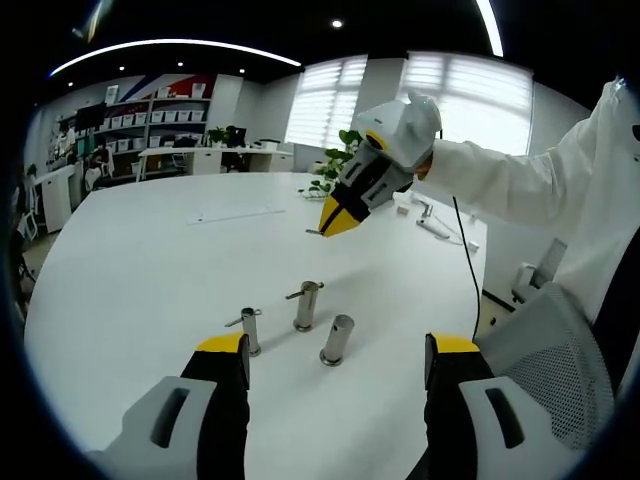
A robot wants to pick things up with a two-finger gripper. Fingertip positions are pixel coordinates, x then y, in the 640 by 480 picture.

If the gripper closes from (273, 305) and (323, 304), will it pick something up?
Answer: Yes

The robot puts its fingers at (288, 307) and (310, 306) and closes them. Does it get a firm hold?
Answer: No

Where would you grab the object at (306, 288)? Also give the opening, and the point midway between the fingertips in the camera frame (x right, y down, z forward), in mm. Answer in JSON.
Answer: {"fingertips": [[276, 308], [321, 305]], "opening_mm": 55, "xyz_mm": [-40, 73, 234]}

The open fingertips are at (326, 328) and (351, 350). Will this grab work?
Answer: Yes

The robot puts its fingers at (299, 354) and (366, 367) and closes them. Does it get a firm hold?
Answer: No

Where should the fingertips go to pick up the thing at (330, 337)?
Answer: [[325, 323], [351, 357]]

